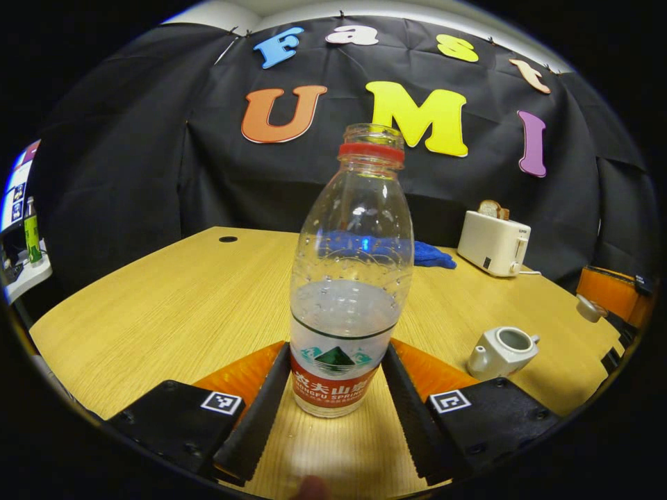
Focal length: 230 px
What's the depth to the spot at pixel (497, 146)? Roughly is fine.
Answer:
20 inches
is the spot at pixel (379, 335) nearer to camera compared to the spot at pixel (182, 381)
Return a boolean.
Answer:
true
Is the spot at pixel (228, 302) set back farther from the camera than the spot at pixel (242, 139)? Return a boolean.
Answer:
false
